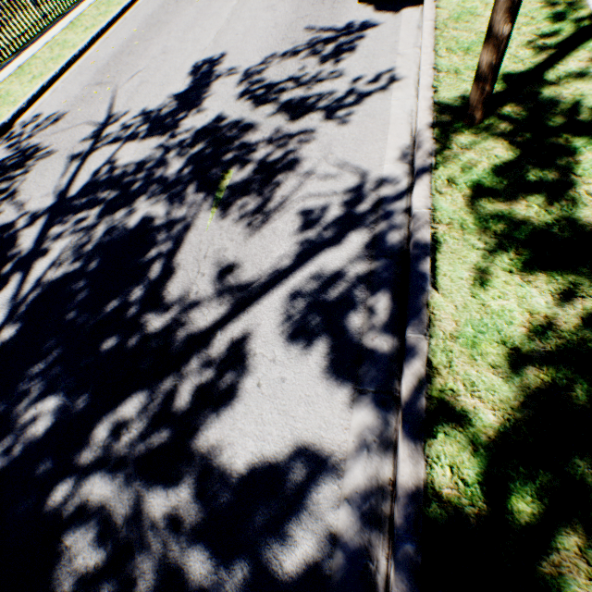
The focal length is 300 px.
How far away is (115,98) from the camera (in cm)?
625

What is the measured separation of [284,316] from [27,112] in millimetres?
8801

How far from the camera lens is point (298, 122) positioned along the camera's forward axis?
4.38 metres

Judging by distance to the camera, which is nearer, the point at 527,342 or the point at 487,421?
the point at 487,421

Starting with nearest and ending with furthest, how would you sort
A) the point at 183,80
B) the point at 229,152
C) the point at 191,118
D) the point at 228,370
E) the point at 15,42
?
the point at 228,370, the point at 229,152, the point at 191,118, the point at 183,80, the point at 15,42

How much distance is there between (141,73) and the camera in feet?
21.6

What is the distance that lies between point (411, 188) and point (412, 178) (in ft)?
0.48

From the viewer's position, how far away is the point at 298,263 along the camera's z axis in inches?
124

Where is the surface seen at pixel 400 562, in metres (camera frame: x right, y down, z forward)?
(0.62, 1.60, 1.77)

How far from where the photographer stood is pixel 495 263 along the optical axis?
2.54m

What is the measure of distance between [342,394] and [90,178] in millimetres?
5292

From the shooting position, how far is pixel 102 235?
4078 millimetres

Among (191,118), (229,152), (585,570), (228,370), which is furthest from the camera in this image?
(191,118)

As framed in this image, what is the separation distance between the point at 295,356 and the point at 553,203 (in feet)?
8.94

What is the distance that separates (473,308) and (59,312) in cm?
442

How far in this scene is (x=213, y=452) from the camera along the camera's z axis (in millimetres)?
2408

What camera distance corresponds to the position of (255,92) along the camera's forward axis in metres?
5.06

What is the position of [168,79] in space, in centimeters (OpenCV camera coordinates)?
(-263, -448, 611)

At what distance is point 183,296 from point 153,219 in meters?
1.46

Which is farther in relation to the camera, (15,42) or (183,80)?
(15,42)

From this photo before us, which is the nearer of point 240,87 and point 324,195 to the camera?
point 324,195

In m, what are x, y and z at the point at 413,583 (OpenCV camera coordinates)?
(0.68, 1.67, 1.72)

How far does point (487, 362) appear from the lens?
7.18 ft
